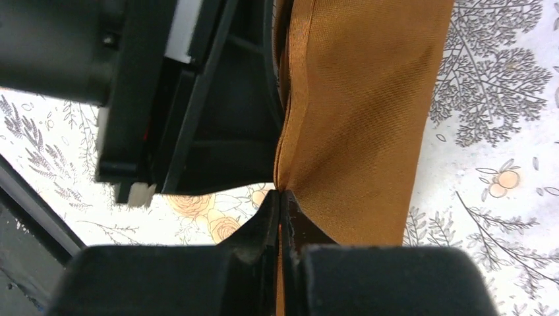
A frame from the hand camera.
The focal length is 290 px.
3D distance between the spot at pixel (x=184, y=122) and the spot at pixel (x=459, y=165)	142 mm
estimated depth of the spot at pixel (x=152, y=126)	98 mm
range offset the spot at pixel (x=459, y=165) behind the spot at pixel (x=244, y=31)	55 mm
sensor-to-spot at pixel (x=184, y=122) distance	95 mm
